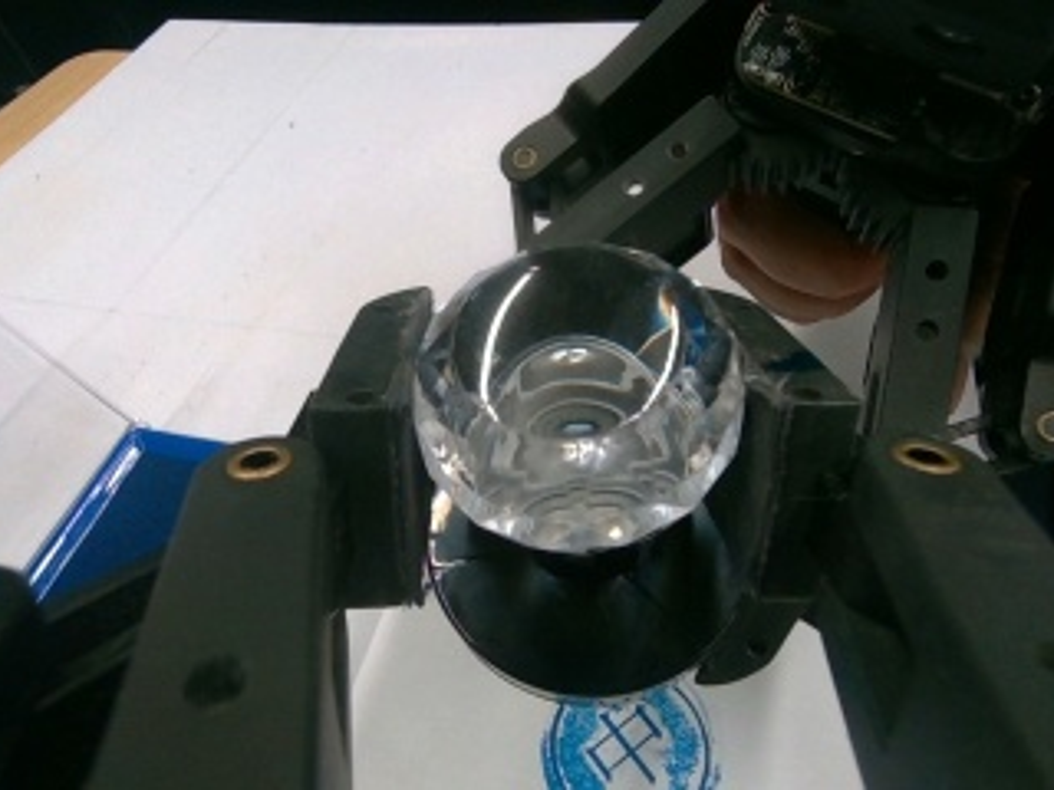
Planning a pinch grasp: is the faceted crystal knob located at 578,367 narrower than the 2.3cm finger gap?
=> no
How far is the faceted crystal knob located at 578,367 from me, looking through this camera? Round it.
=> roughly 9cm
